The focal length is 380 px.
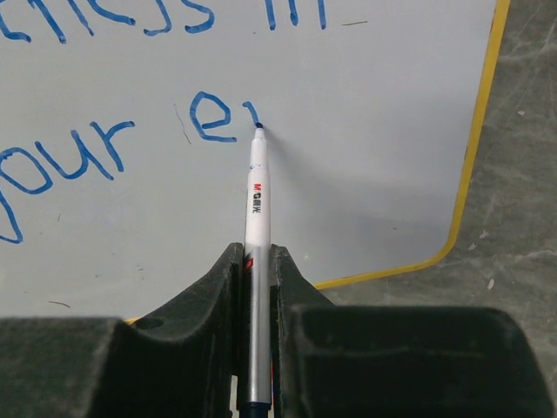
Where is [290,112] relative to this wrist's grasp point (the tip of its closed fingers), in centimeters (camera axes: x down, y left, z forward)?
(-6.5, -1.3, 3.7)

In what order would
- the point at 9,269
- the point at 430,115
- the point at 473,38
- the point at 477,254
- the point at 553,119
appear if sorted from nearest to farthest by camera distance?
the point at 473,38 → the point at 430,115 → the point at 9,269 → the point at 477,254 → the point at 553,119

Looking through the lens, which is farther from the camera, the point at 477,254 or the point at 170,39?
the point at 477,254

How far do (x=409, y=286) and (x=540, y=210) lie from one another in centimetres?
12.9

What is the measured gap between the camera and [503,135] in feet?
1.065

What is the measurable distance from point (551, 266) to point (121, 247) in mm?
322

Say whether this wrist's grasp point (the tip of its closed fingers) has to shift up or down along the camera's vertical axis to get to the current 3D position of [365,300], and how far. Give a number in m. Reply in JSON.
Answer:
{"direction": "down", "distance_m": 0.053}

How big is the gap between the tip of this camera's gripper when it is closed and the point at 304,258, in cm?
10.4

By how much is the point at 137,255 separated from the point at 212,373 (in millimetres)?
169

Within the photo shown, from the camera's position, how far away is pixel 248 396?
0.100m

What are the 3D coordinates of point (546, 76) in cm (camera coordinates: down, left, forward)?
(-11.9, -24.0, 33.7)

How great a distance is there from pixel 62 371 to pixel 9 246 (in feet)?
0.736

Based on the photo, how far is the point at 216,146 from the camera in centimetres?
19.2

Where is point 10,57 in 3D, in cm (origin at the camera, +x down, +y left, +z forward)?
(-6.3, 11.2, 15.4)

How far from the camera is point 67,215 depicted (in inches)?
8.08

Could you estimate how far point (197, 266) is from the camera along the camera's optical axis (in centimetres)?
24.1

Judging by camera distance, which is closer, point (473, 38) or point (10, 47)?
point (10, 47)

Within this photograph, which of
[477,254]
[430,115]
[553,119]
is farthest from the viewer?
[553,119]

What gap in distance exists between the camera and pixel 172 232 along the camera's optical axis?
0.222 meters

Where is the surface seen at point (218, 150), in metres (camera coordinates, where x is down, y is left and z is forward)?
(-0.030, 0.031, 0.193)

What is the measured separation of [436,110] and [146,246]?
0.588ft

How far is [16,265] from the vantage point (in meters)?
0.220

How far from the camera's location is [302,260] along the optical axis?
0.823 feet

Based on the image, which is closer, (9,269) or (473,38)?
(473,38)

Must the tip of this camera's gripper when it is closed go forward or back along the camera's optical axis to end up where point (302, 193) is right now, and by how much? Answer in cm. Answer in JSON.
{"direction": "forward", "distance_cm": 6.8}

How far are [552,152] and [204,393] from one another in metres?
0.363

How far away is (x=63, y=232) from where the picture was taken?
21.1cm
